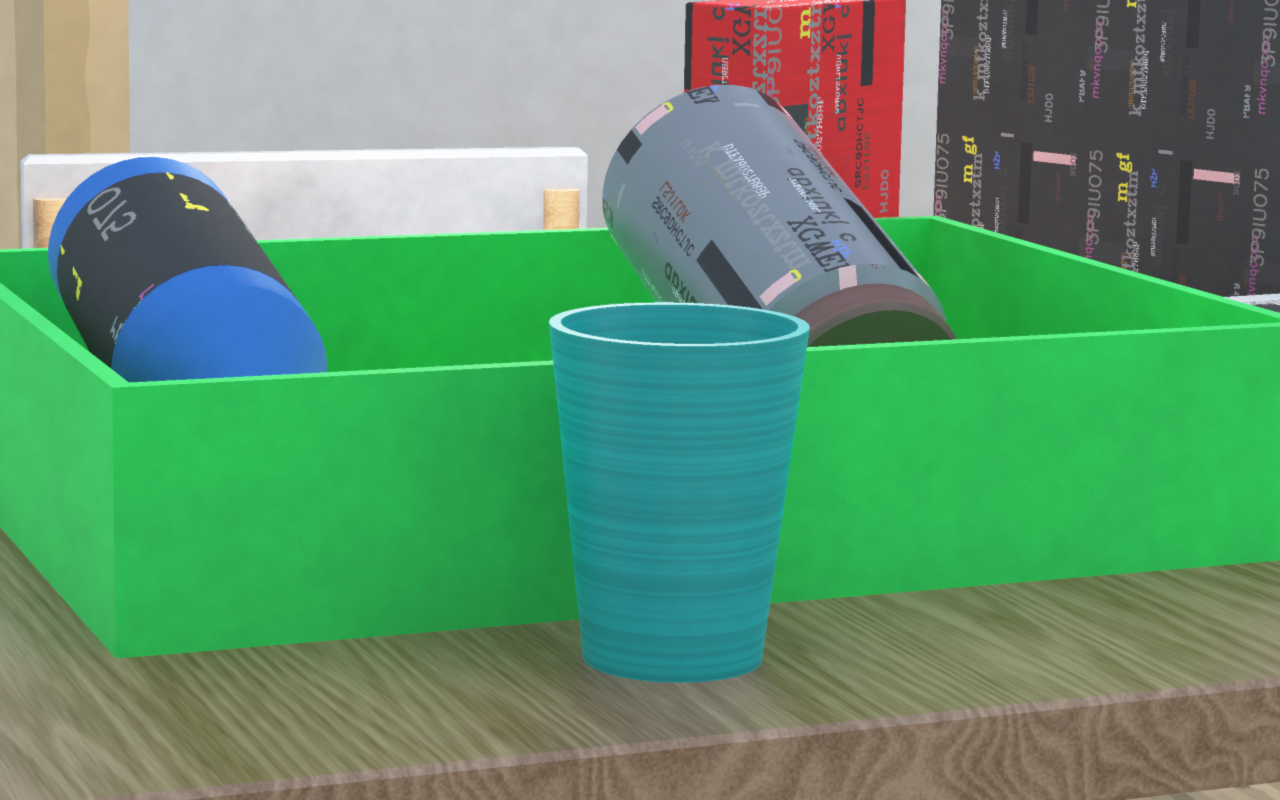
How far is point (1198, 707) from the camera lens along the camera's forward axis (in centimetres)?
86.5

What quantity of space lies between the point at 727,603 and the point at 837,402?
106 millimetres

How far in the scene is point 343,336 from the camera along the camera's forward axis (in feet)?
3.765

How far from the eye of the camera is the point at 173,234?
1000mm

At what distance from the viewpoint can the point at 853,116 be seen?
124.7cm

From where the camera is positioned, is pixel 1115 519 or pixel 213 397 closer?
pixel 213 397

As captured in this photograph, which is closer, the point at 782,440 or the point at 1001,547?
the point at 782,440

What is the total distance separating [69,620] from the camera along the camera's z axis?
0.910m

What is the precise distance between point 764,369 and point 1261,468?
0.749 feet

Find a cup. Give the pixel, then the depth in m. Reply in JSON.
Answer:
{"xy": [676, 479], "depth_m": 0.842}

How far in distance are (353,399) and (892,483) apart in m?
0.170

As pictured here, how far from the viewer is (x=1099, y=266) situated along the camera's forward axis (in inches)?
43.74

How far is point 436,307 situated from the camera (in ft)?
3.802

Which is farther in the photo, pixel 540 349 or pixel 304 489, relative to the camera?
pixel 540 349

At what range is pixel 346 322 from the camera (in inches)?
45.16

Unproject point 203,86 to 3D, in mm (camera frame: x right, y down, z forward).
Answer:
(-647, -465, 4751)

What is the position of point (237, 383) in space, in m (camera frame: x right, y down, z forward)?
(-0.109, -0.004, 0.871)

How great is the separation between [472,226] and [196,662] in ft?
5.074
